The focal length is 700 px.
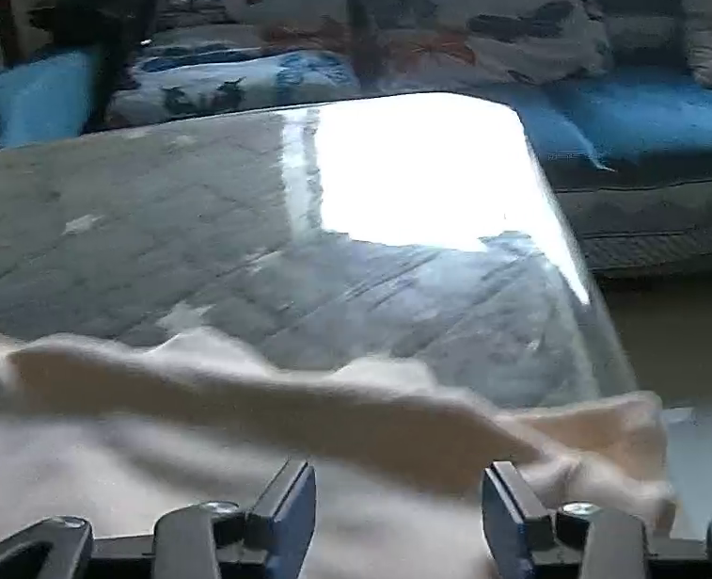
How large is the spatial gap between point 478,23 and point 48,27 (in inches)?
41.88

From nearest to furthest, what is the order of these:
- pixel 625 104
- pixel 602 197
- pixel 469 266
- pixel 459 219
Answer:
pixel 469 266, pixel 459 219, pixel 602 197, pixel 625 104

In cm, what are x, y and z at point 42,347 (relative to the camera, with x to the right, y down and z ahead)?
(-9.8, 1.7, 20.3)

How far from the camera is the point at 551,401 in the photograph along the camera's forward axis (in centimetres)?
22.1

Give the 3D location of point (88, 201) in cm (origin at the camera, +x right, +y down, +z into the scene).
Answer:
(-16.5, -5.5, 40.8)

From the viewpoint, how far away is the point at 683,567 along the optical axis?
7.8 centimetres

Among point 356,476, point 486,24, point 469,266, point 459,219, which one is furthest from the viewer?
point 486,24

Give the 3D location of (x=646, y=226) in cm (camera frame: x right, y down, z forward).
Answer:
(55.8, -12.5, 126.2)

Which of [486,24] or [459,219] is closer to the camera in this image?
[459,219]

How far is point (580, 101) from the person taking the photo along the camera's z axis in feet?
4.683

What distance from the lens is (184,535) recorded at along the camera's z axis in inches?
3.28

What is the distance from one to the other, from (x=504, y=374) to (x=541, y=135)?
3.775 feet

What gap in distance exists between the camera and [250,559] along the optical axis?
0.286 ft

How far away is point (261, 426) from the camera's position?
0.182 metres

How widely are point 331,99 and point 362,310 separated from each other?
4.227ft

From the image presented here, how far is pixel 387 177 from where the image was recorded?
0.384m

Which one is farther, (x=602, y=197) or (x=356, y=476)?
(x=602, y=197)

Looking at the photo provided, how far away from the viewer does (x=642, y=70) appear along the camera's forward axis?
1.604 m

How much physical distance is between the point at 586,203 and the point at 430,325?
1.080 metres

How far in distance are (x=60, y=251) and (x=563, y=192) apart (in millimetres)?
1059

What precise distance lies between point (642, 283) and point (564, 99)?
0.437 m

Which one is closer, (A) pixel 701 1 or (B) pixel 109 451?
(B) pixel 109 451

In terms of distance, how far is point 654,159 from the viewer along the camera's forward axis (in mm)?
1201
